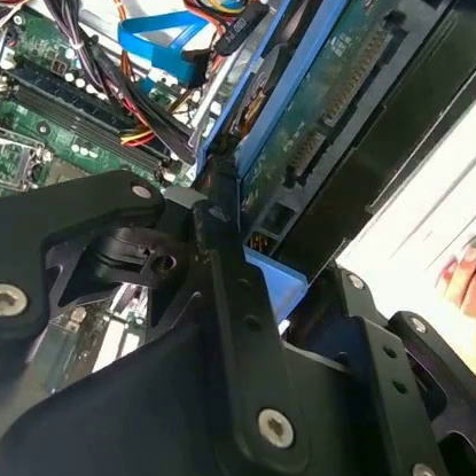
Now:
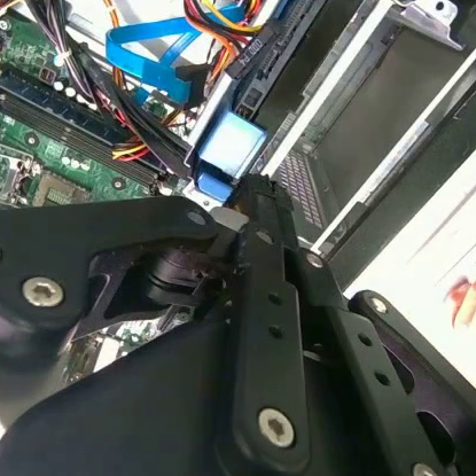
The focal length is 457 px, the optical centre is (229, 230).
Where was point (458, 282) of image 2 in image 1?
[449, 262]
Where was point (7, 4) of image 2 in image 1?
[22, 0]
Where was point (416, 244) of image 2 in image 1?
[407, 230]
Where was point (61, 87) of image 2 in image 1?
[72, 78]
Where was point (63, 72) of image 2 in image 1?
[74, 64]
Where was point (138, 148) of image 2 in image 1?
[144, 134]
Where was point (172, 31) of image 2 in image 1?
[179, 23]
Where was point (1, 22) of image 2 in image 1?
[16, 17]
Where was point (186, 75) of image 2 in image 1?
[191, 58]
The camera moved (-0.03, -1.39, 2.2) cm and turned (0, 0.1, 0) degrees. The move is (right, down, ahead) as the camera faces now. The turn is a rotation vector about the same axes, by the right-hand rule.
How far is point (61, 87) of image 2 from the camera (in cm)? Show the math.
Same point in image 1: (72, 78)
Lens distortion: small
Corrected for the turn = (72, 78) rotated by (0, -0.1, 0) degrees = (71, 78)
Parallax in x = 71 - 61 = 10 px
Pixels from centre = 71 - 229 = -158 px
Depth = (focal length × move right - pixels from centre × move ahead) / parallax = (457 × (-0.03) - (-158) × 2.2) / 10 = (-13.71 - (-347.6)) / 10 = 333.89 / 10 = 33.4 cm
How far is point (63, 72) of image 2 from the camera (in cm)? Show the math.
Same point in image 1: (74, 64)
Lens distortion: small
Corrected for the turn = (74, 64) rotated by (0, -0.1, 0) degrees = (73, 64)
Parallax in x = 73 - 63 = 10 px
Pixels from centre = 73 - 229 = -156 px
Depth = (focal length × move right - pixels from centre × move ahead) / parallax = (457 × (-0.03) - (-156) × 2.2) / 10 = (-13.71 - (-343.2)) / 10 = 329.49 / 10 = 32.9 cm
